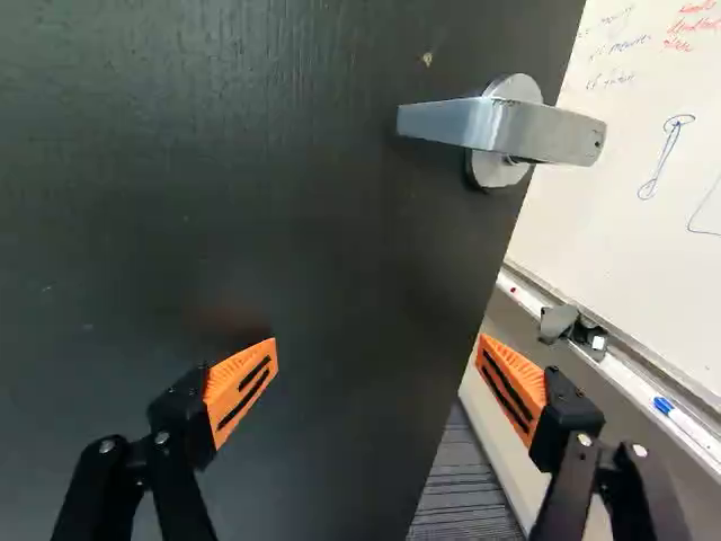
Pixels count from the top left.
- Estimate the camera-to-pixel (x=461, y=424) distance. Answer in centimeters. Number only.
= 113.0
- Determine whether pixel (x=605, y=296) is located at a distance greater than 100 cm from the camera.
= No.
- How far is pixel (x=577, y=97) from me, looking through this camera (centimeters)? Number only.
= 64.9
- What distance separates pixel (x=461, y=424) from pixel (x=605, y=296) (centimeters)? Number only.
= 81.4
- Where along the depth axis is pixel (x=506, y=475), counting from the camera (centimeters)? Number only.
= 89.6
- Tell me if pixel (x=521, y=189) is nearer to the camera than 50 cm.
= Yes.
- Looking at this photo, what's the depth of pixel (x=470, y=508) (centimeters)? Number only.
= 84.0
